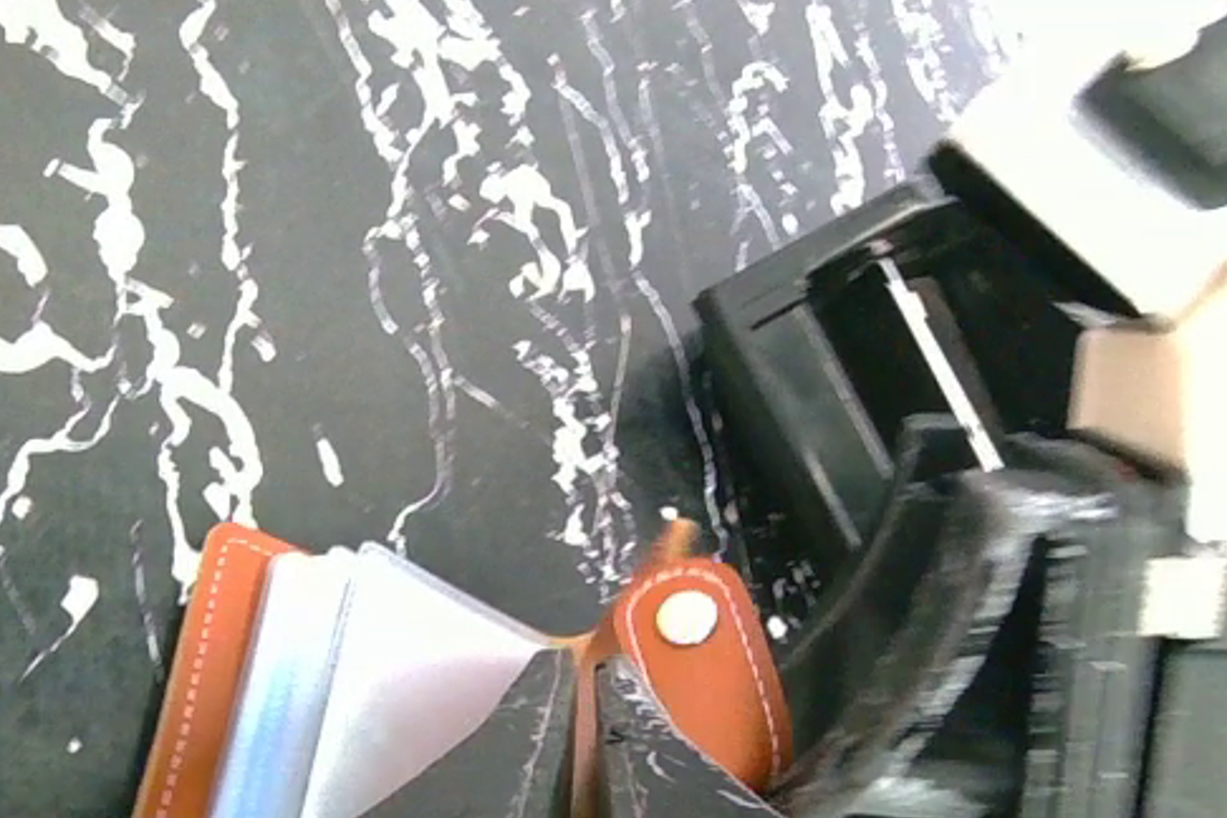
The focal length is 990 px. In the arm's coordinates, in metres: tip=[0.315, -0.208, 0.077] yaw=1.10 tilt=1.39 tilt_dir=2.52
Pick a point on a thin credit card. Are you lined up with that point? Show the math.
Thin credit card: at (278, 713)
Spot straight below the gripper: (581, 679)
Offset right in the image ≈ -0.024 m
Offset up in the image ≈ 0.005 m (as if seen from straight overhead; perspective puts the point's pixel below the landing spot)
Image right, in the arm's axes = (cos(yaw), sin(yaw)) = (cos(1.10), sin(1.10)) = (0.454, 0.891)
Image up, in the arm's axes = (-sin(yaw), cos(yaw)) = (-0.891, 0.454)
Move = offset right * image right + offset up * image up = -0.024 * (0.454, 0.891) + 0.005 * (-0.891, 0.454) = (-0.015, -0.019) m
Target = tip + move = (0.315, -0.208) + (-0.015, -0.019) = (0.300, -0.227) m
Distance to move = sqrt((-0.015)^2 + (-0.019)^2) = 0.024 m
Lined up (within 0.02 m)? 0.024 >= 0.02, so no
